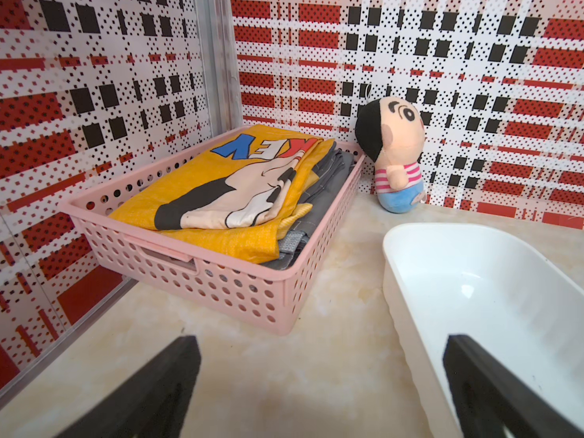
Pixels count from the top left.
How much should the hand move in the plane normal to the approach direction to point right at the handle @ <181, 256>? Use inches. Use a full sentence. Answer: The in-plane displacement from the gripper axis to the handle @ <181, 256> amounts to 4.6 in to the left and 2.1 in down.
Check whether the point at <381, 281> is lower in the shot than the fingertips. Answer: No.
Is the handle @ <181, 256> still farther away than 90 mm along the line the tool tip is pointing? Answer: Yes
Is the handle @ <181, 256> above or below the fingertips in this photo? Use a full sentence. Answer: In the photo, the handle @ <181, 256> is above the fingertips.
